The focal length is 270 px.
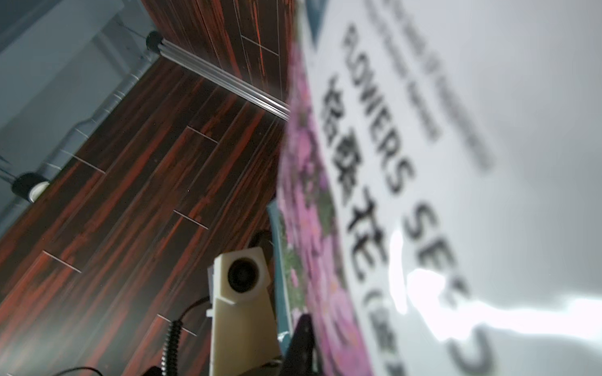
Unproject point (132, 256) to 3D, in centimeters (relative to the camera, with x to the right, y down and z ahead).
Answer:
(-45.9, 17.3, 79.4)

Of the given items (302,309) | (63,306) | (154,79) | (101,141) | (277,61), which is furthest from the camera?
(154,79)

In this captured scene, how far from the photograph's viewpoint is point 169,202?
2.739 ft

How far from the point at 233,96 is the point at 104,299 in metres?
0.65

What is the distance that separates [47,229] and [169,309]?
396 mm

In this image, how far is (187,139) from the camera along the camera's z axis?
88.7cm

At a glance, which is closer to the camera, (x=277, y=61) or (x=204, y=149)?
(x=277, y=61)

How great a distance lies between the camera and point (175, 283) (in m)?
0.78

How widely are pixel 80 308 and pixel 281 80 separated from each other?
769mm

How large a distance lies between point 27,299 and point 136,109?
54.5 centimetres

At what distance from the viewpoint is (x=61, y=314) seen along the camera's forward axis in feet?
2.47

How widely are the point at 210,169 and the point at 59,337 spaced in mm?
525

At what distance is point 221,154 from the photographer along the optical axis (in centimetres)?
87.9

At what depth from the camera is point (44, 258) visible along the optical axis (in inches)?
30.89

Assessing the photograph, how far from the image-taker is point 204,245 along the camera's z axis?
0.81 meters

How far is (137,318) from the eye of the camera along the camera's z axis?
0.76m

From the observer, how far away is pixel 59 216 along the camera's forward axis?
81.2 cm

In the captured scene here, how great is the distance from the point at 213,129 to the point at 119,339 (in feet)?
1.92

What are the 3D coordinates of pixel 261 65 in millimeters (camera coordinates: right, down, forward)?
(-110, -325, 763)

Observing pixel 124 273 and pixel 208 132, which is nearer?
pixel 124 273

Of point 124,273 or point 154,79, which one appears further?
point 154,79

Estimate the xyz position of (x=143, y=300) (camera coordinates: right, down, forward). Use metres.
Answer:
(-0.414, 0.275, 0.768)

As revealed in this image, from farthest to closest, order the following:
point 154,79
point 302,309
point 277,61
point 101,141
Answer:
point 154,79, point 101,141, point 277,61, point 302,309
